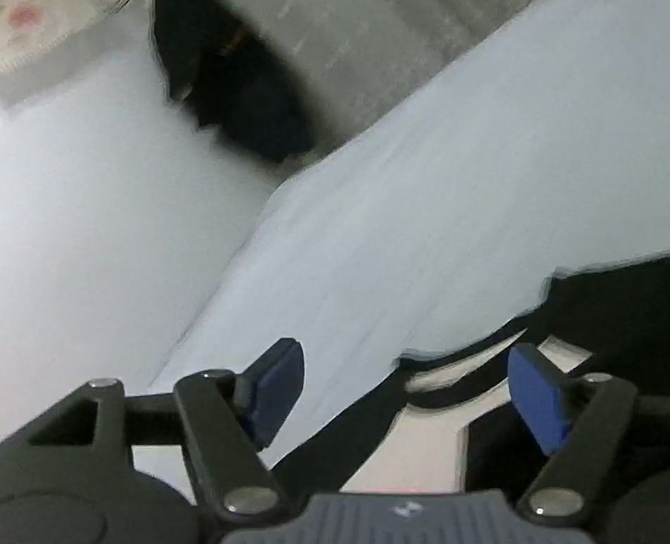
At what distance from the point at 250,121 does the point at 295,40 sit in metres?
0.473

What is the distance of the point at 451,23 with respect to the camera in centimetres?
212.2

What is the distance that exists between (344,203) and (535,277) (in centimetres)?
74.0

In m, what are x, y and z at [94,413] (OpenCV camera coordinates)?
(-0.046, 0.027, 0.088)

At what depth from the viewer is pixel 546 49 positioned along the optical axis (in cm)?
77.2

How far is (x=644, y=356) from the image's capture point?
0.764 feet

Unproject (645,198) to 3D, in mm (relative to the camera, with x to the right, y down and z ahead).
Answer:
(225, -51, 331)

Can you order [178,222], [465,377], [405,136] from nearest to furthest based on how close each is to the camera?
[465,377]
[405,136]
[178,222]

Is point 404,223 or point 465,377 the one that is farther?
point 404,223

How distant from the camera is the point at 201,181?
249.0 cm

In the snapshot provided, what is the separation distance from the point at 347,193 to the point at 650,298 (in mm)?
899

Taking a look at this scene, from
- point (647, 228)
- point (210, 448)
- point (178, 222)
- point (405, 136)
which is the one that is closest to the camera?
point (210, 448)

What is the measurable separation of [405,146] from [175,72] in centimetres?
183.9

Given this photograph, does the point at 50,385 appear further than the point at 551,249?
Yes

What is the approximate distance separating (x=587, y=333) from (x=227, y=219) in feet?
7.636

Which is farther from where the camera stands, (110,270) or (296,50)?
(296,50)

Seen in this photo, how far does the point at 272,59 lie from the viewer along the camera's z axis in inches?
97.02

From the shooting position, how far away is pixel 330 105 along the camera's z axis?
2.618 m

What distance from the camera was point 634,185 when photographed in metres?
0.349

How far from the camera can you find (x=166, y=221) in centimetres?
228.2

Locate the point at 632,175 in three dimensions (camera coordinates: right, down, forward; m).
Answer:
(0.234, -0.074, 0.360)

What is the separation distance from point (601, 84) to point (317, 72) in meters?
2.197

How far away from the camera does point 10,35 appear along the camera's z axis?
185.7 cm
